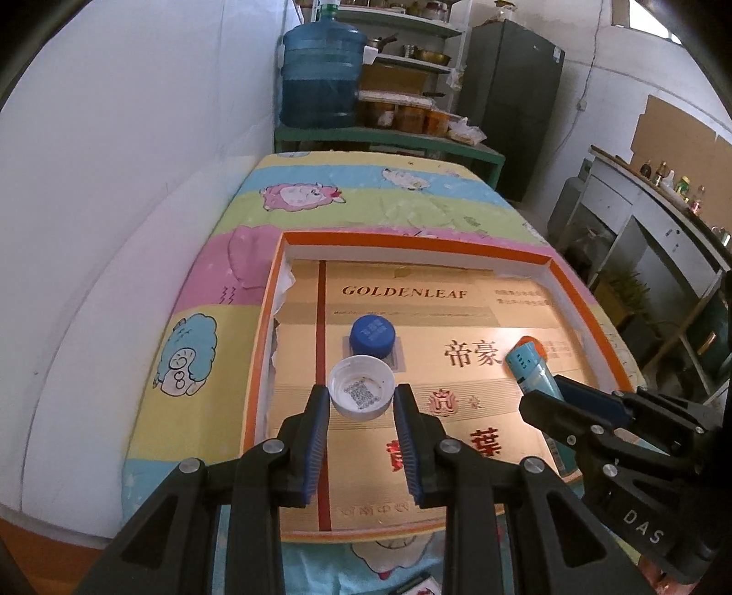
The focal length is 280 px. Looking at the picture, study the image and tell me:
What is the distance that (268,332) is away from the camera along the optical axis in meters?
0.18

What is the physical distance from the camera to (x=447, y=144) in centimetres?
78.2

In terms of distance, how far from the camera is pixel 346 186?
40.1 centimetres

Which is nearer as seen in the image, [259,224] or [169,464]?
[169,464]

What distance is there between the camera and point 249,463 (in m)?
0.07

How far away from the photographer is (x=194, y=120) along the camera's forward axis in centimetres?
20.9

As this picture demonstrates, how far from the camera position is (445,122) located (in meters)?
0.80

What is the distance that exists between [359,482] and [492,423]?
0.310ft

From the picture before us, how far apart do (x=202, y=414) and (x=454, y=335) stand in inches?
7.39

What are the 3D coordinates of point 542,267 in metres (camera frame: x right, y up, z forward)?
(0.211, 0.062, 0.276)

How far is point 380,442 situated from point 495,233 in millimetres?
336

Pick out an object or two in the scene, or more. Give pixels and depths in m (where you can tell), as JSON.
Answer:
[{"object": "lighter", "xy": [533, 371], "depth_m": 0.134}, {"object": "white cap", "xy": [363, 387], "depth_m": 0.127}, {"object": "tray", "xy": [565, 281], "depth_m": 0.250}, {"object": "blue cap", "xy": [373, 337], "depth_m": 0.181}, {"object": "orange cap", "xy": [535, 343]}]

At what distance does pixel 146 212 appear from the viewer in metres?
0.16

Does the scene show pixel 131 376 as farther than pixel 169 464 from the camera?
Yes

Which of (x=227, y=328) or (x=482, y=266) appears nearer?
(x=227, y=328)

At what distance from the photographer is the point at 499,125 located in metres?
1.41

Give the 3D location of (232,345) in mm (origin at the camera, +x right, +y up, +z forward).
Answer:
(-94, -19, 187)

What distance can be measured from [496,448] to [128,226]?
0.974 ft
